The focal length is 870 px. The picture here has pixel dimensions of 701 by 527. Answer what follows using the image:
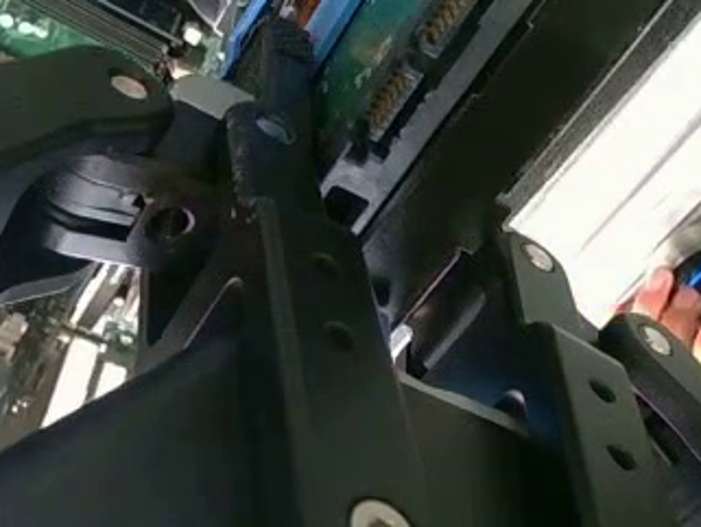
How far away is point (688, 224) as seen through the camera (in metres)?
0.478

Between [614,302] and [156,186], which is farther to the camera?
[614,302]

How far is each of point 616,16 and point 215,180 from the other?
0.057m

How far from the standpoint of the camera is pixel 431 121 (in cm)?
12.3

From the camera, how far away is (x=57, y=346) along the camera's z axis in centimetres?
48.1

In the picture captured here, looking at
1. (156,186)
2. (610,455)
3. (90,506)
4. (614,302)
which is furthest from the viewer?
(614,302)

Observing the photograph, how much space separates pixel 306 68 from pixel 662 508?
87 millimetres

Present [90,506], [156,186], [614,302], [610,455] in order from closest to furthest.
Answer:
[90,506], [610,455], [156,186], [614,302]

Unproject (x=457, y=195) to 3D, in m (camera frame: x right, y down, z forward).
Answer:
(0.016, -0.010, 0.128)

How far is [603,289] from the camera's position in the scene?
508 mm

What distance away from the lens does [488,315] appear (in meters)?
0.121

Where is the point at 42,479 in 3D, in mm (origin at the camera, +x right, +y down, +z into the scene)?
(-22, 16, 64)

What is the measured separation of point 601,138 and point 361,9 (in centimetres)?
33.1

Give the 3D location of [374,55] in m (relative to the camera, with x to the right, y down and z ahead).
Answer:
(0.004, -0.031, 0.126)

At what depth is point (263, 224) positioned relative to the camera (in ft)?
0.301

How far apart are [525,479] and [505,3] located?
61 mm

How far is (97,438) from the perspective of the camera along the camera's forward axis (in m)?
0.069

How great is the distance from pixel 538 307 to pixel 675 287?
388 mm

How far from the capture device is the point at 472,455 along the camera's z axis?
0.088m

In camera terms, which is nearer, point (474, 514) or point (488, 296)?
point (474, 514)

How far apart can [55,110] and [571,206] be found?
404 mm

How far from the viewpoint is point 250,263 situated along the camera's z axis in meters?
0.090

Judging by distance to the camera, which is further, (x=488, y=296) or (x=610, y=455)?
(x=488, y=296)
